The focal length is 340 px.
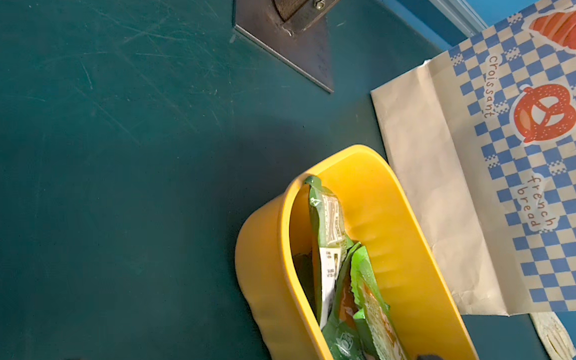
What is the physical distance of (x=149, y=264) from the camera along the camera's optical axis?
18.6 cm

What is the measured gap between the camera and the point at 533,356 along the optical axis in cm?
57.5

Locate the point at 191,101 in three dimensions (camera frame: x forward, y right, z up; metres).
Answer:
(0.234, -0.071, 0.053)

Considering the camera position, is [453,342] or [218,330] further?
[453,342]

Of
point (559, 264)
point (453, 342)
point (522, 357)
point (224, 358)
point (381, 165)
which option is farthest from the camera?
point (522, 357)

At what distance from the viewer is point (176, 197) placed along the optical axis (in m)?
0.208

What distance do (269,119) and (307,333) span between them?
0.166m

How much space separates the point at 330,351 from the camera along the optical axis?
0.639 ft

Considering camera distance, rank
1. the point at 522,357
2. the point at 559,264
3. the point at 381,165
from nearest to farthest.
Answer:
the point at 381,165
the point at 559,264
the point at 522,357

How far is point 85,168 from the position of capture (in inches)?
6.83

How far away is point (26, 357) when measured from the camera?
13.8 cm

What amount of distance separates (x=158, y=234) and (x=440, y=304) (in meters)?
0.234

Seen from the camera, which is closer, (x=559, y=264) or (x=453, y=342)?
(x=453, y=342)

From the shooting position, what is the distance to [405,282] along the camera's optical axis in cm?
30.5

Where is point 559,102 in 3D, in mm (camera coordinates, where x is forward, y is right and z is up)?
(325, 239, 66)

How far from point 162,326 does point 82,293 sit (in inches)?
1.83

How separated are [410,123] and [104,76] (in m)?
0.338

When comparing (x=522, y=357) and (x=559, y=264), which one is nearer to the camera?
(x=559, y=264)

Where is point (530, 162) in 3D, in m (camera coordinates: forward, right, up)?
(0.340, 0.223, 0.016)

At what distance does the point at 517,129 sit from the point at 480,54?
0.271 feet

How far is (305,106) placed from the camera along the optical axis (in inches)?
12.97

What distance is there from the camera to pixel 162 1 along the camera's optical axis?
9.37 inches

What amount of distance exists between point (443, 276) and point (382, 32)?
0.329m
